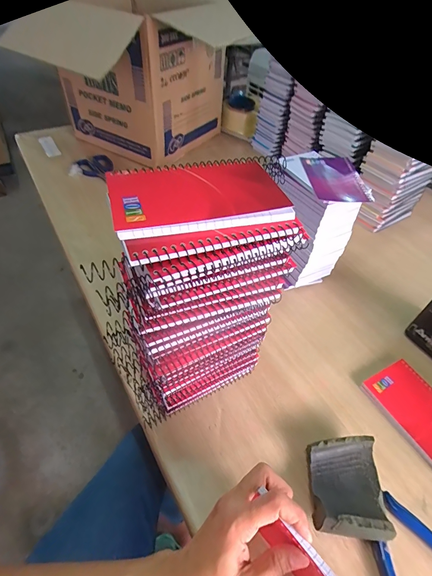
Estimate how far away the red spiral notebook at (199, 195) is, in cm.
24.6
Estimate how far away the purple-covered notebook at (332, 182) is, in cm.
47.5
